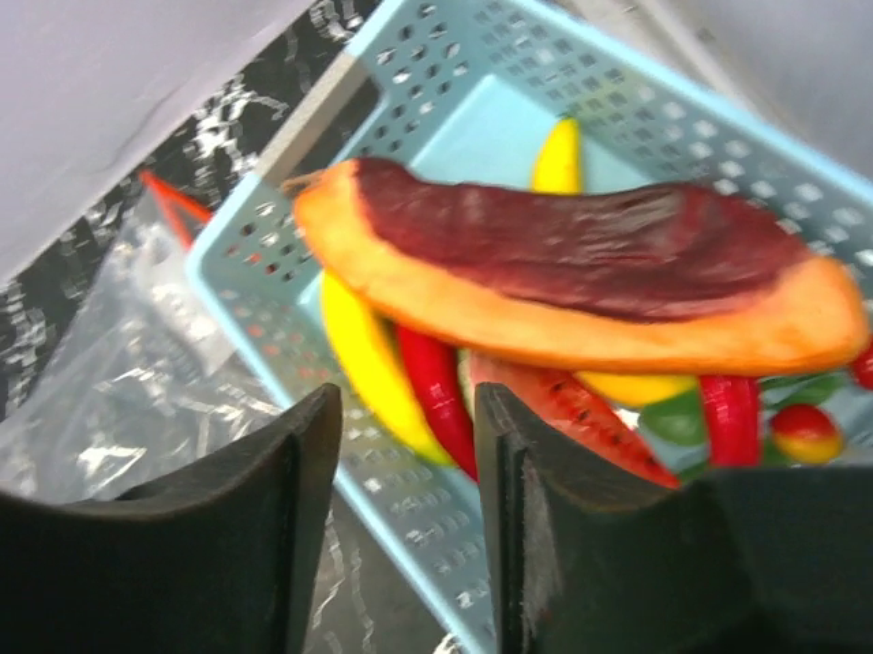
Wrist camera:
Query: Is the gripper's aim off the basket near (474,78) by no more than 2.4cm?
Result: No.
Query: The gripper needs to line up with the yellow banana near (359,339); what side-to-side move does that take? Report lengths in centimetres. Answer in a sentence.
Result: To be in line with the yellow banana near (359,339), the fingertips should slide 3.2cm left.
Query: my fingertips and the red chilli pepper near (428,360), less than 5cm apart?
Result: No.
Query: How far forward until the jaws are level with the basket near (474,78)? Report lengths in centimetres. Answer in a sentence.
Result: Depth-wise, along the approach, the basket near (474,78) lies in front of the fingers by 23.8cm.
Query: How much does the wrist need to advance for the fingertips to be even with the yellow banana near (359,339)? Report lengths in centimetres. Answer in a sentence.
Result: The fingertips would draw level with the yellow banana near (359,339) after a forward move of 9.8cm.
